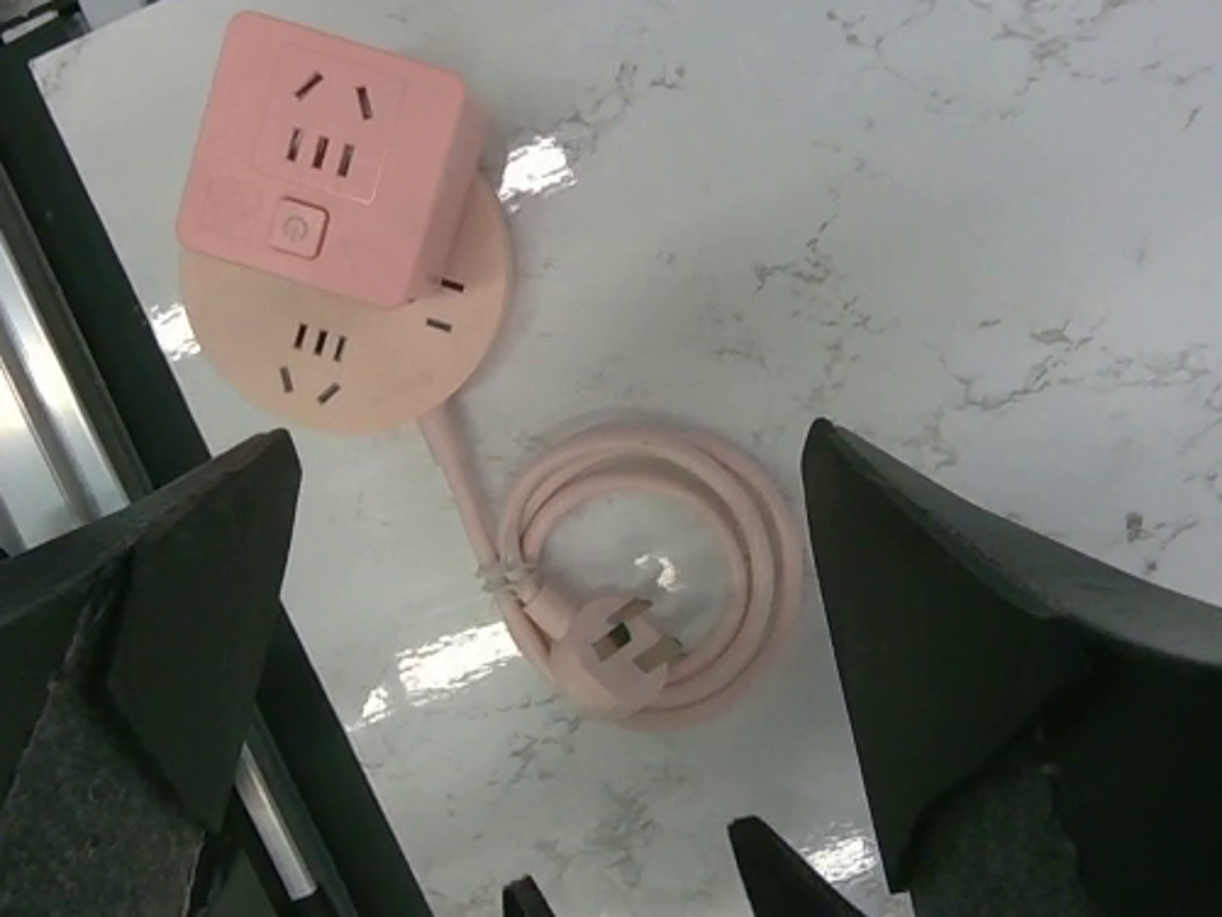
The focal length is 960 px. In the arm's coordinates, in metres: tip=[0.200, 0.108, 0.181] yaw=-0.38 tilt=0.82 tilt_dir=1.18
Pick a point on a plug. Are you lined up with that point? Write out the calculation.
Plug: pixel (615, 652)
Spot straight below the gripper: (546, 361)
Offset right in the picture ≈ 0.022 m
Offset up in the picture ≈ -0.092 m
Picture right, in the arm's axes = (cos(yaw), sin(yaw)) = (cos(-0.38), sin(-0.38)) = (0.929, -0.371)
Picture up, in the arm's axes = (-sin(yaw), cos(yaw)) = (0.371, 0.929)
Move = offset right * picture right + offset up * picture up = 0.022 * (0.929, -0.371) + (-0.092) * (0.371, 0.929) = (-0.014, -0.094) m
New position = tip + move = (0.200, 0.108) + (-0.014, -0.094) = (0.186, 0.014) m
Length of the move = sqrt((-0.014)^2 + (-0.094)^2) = 0.095 m
Lined up (within 0.02 m)? 0.095 >= 0.02, so no
